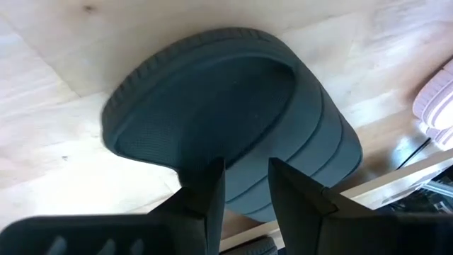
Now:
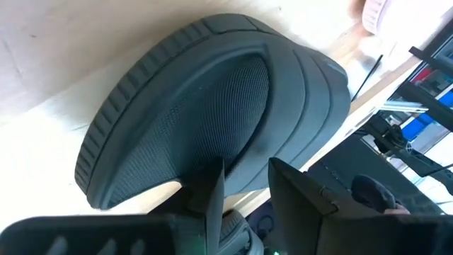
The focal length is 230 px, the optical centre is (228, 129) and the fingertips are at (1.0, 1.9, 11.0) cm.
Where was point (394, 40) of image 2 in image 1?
[443, 127]
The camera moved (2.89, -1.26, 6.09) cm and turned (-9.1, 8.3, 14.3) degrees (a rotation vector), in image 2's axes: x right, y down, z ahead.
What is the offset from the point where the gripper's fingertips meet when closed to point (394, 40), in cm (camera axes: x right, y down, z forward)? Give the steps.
In image 1: (443, 127)
Lens distortion: small, but the point shifts too little to triangulate reliably
Depth ≈ 18.9 cm
Right of the camera ≈ 13.9 cm
Down from the camera ≈ -7.5 cm
Offset = (right, down, depth) - fingertips = (13.9, -7.5, 18.9) - (1.0, 1.9, 11.0) = (12.9, -9.4, 7.9) cm
Is that point where the fingertips would close? no
